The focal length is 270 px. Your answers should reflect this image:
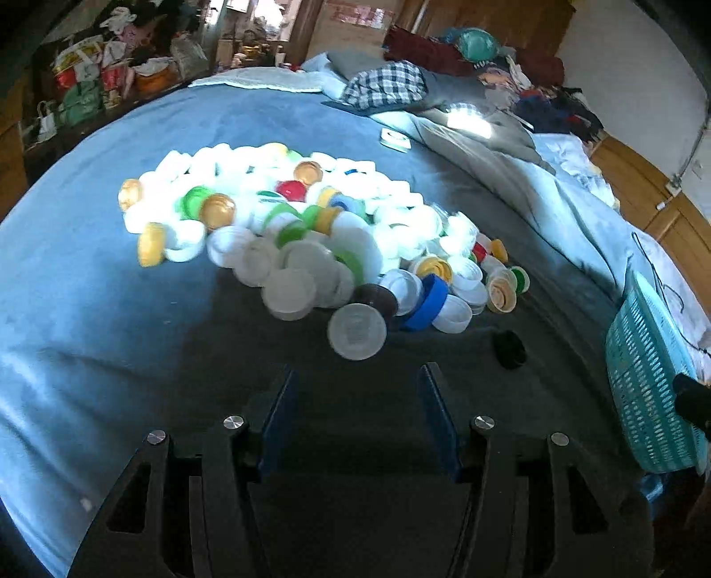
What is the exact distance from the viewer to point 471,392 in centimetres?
15.6

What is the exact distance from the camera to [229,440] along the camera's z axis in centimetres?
6.5

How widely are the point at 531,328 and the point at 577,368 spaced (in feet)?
0.273

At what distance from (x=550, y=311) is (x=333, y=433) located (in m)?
0.288

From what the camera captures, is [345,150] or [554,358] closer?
[554,358]

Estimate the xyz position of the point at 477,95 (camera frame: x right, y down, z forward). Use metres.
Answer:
(0.447, -0.755, 0.715)

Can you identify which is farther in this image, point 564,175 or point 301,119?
point 564,175

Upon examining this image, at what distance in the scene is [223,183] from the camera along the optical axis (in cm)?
20.2

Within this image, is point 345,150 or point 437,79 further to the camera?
point 437,79

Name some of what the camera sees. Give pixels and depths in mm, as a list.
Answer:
- white cap (357, 331): 143 mm
- lone black cap (509, 349): 181 mm

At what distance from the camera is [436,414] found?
3.57 inches

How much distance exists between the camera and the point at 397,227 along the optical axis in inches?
8.67

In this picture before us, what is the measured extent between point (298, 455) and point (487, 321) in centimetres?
17.7

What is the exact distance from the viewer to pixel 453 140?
542 millimetres

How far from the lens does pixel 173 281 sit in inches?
5.60

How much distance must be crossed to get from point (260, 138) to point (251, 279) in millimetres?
286

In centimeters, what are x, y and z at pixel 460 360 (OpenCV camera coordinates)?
(7.0, 4.0, 17.1)

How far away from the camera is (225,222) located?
0.168m
